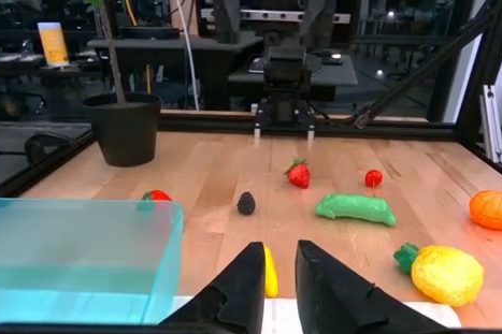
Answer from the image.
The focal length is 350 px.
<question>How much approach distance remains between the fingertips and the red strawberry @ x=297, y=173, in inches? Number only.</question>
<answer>15.3</answer>
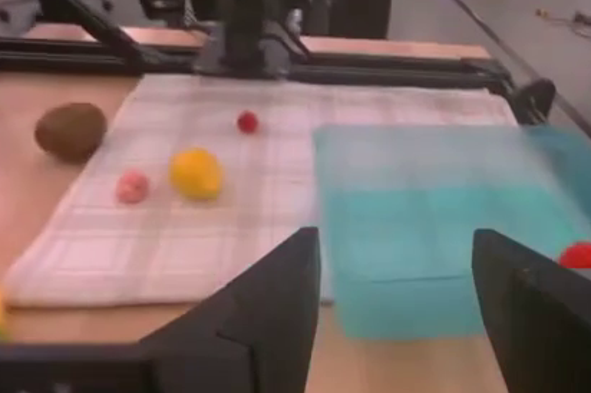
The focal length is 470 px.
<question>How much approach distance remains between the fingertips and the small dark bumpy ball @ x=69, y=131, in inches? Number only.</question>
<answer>13.2</answer>
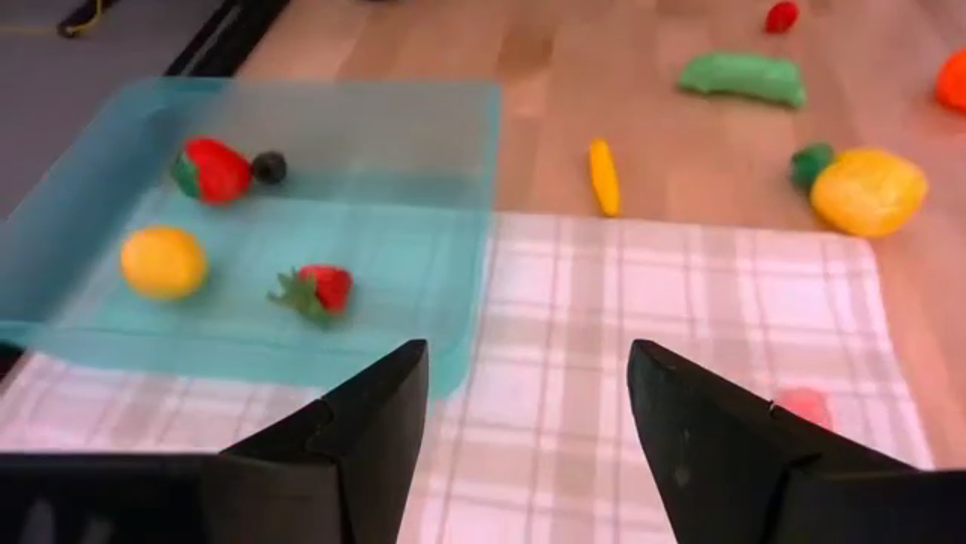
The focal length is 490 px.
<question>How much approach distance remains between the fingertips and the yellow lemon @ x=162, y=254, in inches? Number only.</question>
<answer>6.6</answer>
